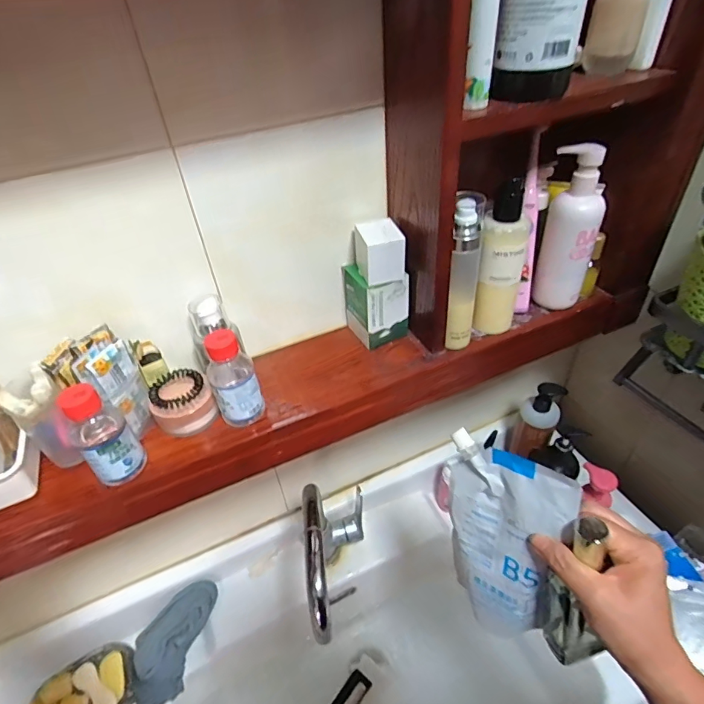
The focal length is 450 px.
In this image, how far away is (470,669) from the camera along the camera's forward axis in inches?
28.53

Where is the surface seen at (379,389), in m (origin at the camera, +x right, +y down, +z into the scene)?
(0.031, 0.043, 0.511)

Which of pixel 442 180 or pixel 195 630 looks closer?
pixel 442 180

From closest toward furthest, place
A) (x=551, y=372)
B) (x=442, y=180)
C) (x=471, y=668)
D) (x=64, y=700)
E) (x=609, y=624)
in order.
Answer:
1. (x=609, y=624)
2. (x=442, y=180)
3. (x=64, y=700)
4. (x=471, y=668)
5. (x=551, y=372)

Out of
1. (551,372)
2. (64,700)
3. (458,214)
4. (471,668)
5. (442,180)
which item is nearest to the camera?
(442,180)

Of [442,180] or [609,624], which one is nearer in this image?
[609,624]

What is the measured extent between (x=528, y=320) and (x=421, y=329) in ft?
0.461

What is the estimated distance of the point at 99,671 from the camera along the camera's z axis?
646 millimetres

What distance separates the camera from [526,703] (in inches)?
27.09

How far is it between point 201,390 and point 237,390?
55 mm

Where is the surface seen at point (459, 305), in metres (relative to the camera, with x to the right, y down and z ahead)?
(0.117, -0.051, 0.492)

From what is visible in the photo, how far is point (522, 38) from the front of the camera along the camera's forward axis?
1.184 feet

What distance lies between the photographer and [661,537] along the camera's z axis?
713 mm

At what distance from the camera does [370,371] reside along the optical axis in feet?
1.706

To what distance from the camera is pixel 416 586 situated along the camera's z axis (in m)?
0.804

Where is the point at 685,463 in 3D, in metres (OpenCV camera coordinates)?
(0.530, 0.177, 0.718)

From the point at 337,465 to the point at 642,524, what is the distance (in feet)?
1.729

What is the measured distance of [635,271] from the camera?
23.15 inches

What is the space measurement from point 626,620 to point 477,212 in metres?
0.352

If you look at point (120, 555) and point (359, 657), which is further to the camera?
point (359, 657)

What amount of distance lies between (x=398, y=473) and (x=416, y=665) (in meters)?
0.304

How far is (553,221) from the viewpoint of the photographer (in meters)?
0.514

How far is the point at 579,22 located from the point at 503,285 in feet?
0.783
